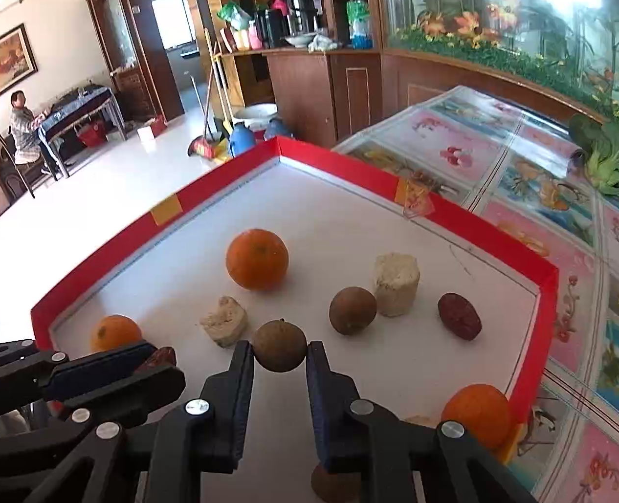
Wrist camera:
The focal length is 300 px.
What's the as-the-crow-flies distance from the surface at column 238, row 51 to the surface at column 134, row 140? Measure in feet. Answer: 6.4
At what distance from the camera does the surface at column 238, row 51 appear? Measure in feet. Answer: 4.8
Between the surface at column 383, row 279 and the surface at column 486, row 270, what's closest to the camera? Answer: surface at column 383, row 279
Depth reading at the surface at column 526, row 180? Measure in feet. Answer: 0.9
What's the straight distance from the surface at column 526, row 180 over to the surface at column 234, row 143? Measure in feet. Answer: 4.8
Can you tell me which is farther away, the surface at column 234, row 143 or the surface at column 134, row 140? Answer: surface at column 134, row 140
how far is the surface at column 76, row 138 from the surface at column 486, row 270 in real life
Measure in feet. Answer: 13.6
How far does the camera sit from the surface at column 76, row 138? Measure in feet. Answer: 8.9
